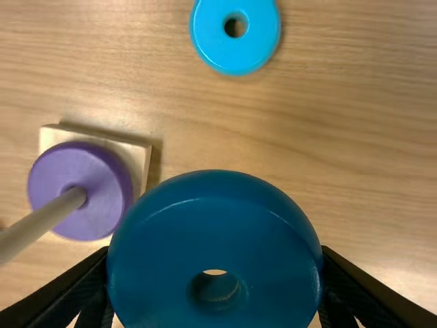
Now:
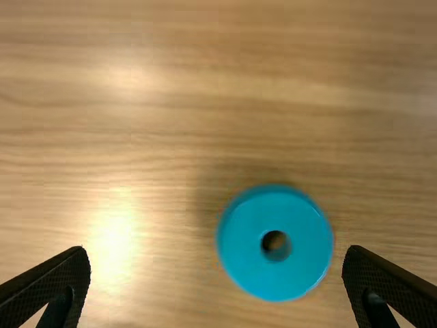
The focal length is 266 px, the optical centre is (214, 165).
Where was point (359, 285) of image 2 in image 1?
on the gripper
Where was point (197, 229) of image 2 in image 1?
[177, 26]
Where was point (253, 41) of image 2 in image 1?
out of view
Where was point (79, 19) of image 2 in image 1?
out of view
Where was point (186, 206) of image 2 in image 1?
[167, 6]
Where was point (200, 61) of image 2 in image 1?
out of view
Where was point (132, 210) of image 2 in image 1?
[123, 10]
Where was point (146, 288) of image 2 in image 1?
[138, 78]
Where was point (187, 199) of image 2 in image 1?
out of view
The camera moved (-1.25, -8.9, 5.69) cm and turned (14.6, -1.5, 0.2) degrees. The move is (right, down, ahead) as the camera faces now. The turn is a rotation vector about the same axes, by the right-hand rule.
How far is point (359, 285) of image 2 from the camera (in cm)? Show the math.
In image 1: it moves with the camera, so can't triangulate
Depth ≈ 8.3 cm
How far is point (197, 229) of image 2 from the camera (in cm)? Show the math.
In image 1: (177, 26)
Lens distortion: small
Without the rotation = (177, 26) rotated by (-14.6, 1.5, -0.2) degrees = (187, 104)
Shift in y = 104 − 229 = -125 px
Pixels from centre = 104 − 165 = -61 px
Depth = (focal length × move down − pixels from centre × move ahead) ÷ shift = (266 × (-8.9) − (-61) × 5.69) ÷ (-125) = (-2367.4 − (-347.09)) ÷ (-125) = -2020.31 ÷ (-125) = 16.2 cm
